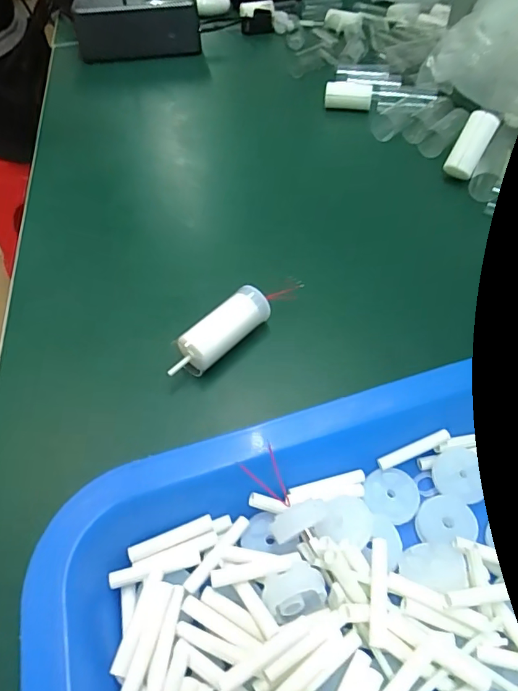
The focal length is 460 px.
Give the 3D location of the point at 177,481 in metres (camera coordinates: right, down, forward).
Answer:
(-0.028, 0.047, 0.160)

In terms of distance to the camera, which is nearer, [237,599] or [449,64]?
[237,599]

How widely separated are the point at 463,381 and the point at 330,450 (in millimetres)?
61

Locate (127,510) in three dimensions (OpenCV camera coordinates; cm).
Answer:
(-4.5, 5.6, 15.8)

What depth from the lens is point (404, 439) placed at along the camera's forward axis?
7.22 inches

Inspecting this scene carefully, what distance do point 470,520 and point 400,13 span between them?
2.014 feet

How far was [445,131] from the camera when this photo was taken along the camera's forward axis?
363mm

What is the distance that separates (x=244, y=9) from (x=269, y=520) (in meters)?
0.675

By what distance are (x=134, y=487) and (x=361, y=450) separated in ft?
0.281

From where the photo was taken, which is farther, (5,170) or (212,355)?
(5,170)

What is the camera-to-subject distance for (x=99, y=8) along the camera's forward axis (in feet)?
1.612

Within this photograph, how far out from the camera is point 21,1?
0.873m

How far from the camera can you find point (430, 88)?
0.408 metres

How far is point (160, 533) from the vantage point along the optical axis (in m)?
0.164

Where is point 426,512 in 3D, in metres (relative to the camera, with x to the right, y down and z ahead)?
(0.063, 0.063, 0.174)

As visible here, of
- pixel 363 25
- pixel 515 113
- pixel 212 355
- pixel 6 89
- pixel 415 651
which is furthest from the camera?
pixel 6 89

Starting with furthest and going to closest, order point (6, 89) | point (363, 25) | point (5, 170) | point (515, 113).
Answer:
1. point (5, 170)
2. point (6, 89)
3. point (363, 25)
4. point (515, 113)

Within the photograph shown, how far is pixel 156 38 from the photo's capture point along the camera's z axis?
1.694 ft

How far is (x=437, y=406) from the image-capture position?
18.1cm

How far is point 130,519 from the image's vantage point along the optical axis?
0.527ft

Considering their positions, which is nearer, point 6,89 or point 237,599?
point 237,599

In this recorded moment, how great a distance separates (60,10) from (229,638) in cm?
82.2

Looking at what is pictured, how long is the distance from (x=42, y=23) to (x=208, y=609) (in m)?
0.867
